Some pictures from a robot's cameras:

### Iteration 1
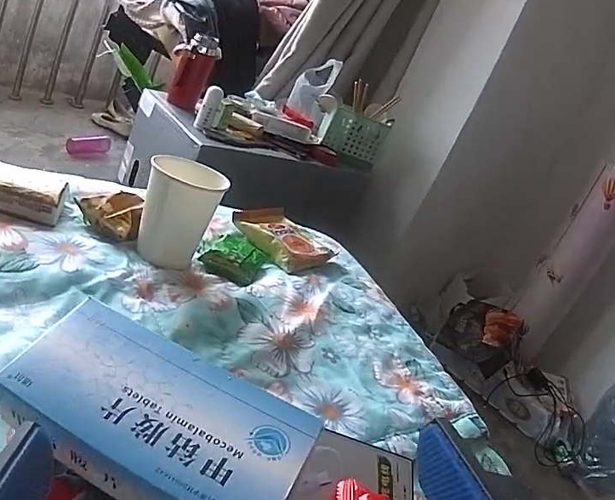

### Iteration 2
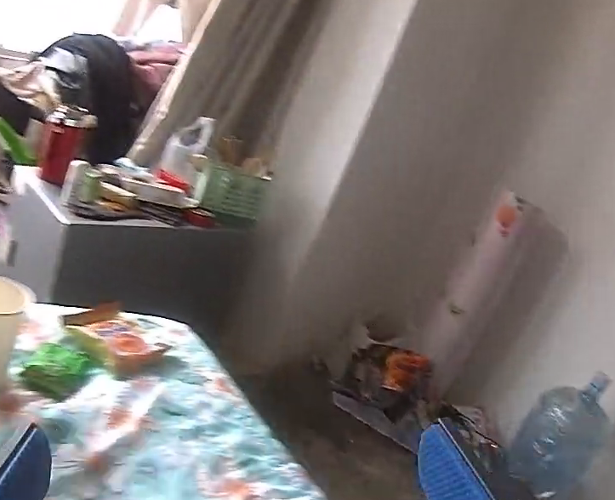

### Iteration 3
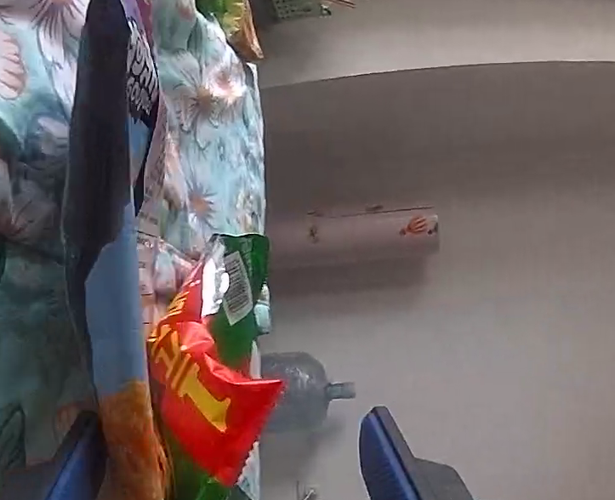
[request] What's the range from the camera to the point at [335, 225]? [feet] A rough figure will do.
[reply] 5
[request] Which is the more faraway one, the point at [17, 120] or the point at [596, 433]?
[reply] point at [596, 433]
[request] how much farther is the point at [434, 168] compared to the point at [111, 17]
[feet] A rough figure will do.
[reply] 6
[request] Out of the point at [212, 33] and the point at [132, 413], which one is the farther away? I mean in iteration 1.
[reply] point at [212, 33]
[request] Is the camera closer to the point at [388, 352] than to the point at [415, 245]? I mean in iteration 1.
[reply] Yes.
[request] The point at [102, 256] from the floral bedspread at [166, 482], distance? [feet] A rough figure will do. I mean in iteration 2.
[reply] 3
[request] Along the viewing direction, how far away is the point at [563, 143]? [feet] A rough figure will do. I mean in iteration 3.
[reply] 6
